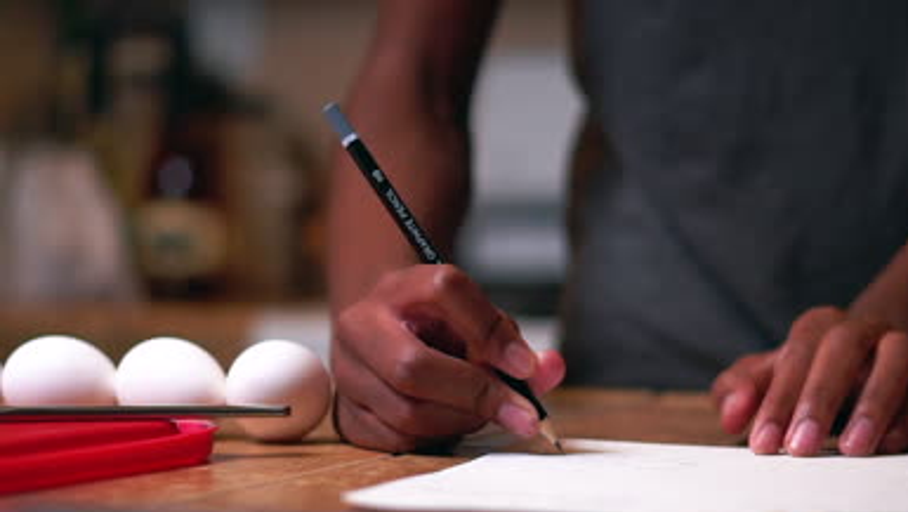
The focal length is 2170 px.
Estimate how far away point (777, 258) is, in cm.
120.3
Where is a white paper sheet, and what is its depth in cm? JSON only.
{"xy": [727, 489], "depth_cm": 76.4}
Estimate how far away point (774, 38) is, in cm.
119.7
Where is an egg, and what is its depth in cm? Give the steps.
Location: (170, 373)
Edges: (116, 373), (225, 376)
Apparent size = √((225 − 116)² + (376 − 373)²) = 109 px
Real size ≈ 4.5 cm
Distance = focal length × real size ÷ apparent size = 2170 × 4.5 ÷ 109 = 89.6 cm
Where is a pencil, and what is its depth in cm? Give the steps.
Location: (416, 237)
Edges: (326, 104), (562, 449)
Apparent size = √((562 − 326)² + (449 − 104)²) = 418 px
Real size ≈ 17.1 cm
Distance = focal length × real size ÷ apparent size = 2170 × 17.1 ÷ 418 = 88.8 cm
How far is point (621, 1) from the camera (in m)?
1.239
